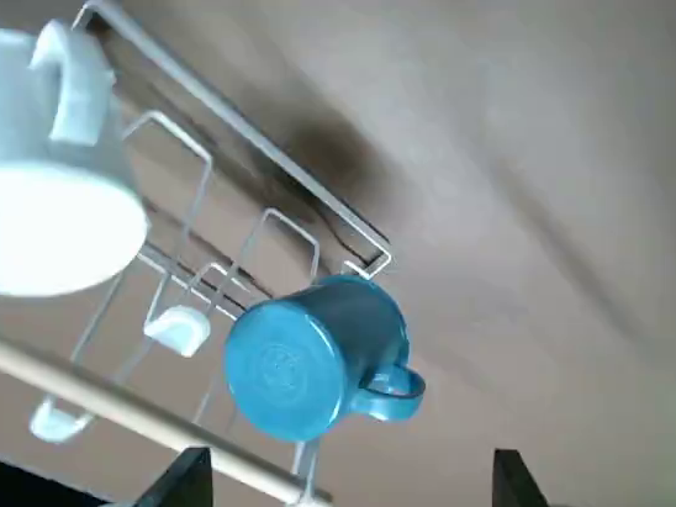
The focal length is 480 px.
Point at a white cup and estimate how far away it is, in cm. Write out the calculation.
Pixel: (51, 209)
Endpoints: (66, 25), (66, 292)
Size in pixels = 292 − 25 = 267 px
Physical size ≈ 9.3 cm
Distance = focal length × physical size ÷ size in pixels = 480 × 9.3 ÷ 267 = 16.7 cm
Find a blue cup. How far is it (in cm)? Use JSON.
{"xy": [315, 357], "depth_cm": 19.9}
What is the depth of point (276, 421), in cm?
21.4
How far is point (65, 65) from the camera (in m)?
0.149
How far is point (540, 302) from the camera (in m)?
0.381
